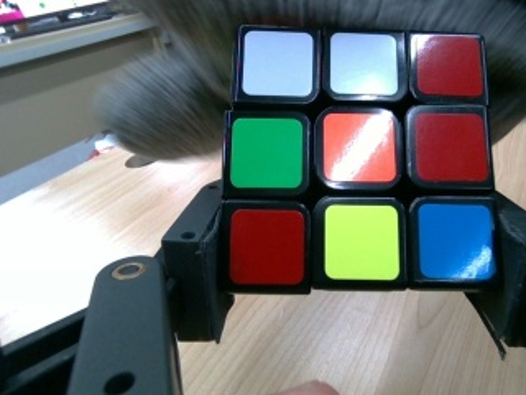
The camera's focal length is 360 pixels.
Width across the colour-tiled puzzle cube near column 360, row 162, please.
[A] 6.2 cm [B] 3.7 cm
A
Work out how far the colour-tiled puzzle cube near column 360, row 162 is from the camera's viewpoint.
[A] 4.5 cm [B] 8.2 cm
B
